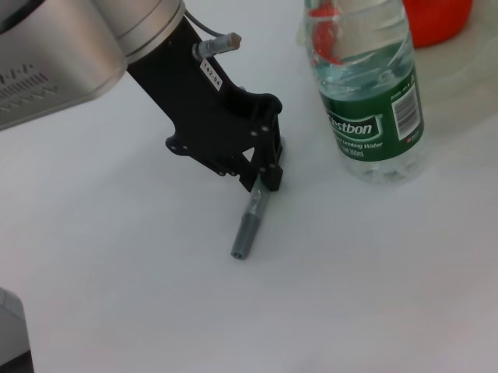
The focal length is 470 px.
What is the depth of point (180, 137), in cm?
29.7
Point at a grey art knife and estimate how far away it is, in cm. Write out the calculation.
Pixel: (247, 225)
Opposite edges: (242, 216), (260, 222)
Apparent size = √((260 - 242)² + (222 - 216)²) = 19 px
Real size ≈ 1.3 cm
Distance = focal length · real size / apparent size = 470 · 1.3 / 19 = 32.2 cm
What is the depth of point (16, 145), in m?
0.556
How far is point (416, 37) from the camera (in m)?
0.389
